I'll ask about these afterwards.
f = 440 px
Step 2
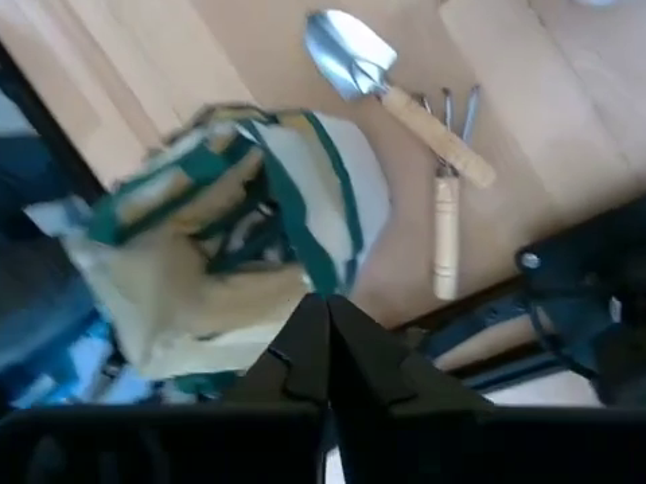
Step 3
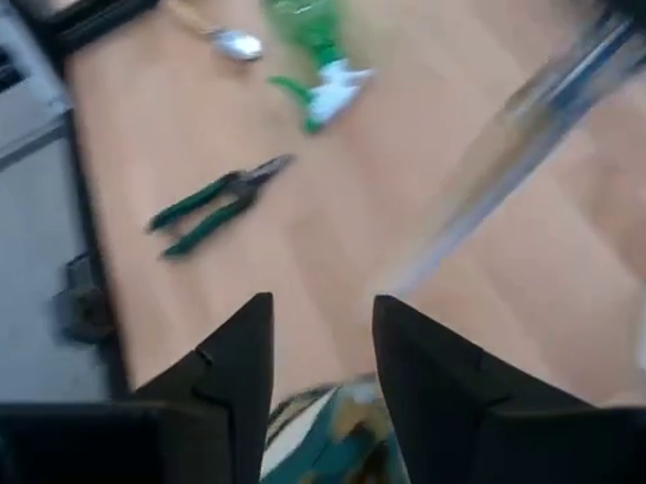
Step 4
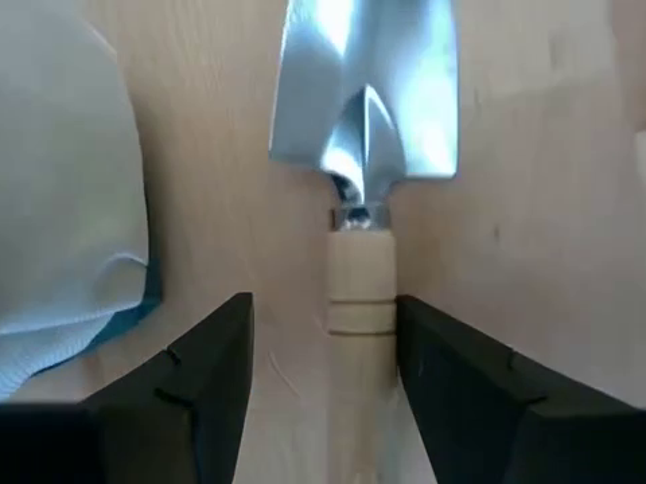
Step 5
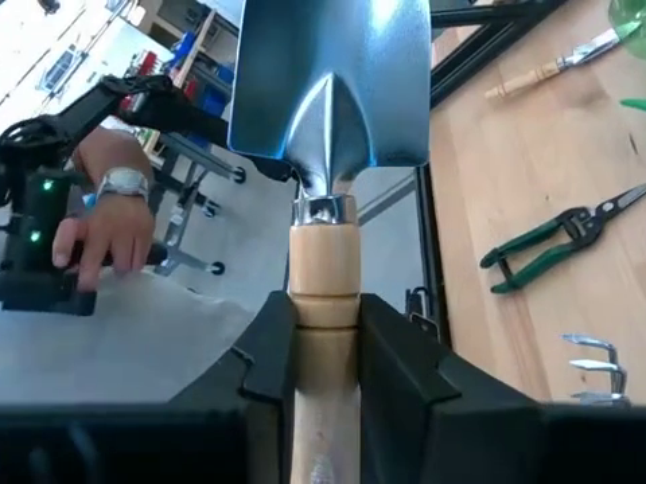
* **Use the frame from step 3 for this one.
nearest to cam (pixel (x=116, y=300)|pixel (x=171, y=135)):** Pixel (x=116, y=300)
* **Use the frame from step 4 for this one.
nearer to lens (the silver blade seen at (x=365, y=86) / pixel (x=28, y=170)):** Pixel (x=28, y=170)
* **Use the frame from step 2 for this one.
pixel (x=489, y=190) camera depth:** 0.321 m
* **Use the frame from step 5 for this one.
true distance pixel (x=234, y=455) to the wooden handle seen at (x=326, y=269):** 0.066 m
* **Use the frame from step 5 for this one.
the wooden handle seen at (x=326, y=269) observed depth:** 0.099 m
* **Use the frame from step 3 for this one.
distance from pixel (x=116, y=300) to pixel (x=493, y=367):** 0.440 m
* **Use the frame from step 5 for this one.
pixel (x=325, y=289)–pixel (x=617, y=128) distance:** 0.493 m
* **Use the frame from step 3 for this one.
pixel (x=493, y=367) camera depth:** 0.071 m
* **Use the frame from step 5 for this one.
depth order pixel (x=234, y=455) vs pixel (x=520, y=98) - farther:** Pixel (x=520, y=98)
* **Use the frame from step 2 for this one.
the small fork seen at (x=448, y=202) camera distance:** 0.317 m
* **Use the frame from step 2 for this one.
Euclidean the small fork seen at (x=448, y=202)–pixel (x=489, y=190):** 0.031 m
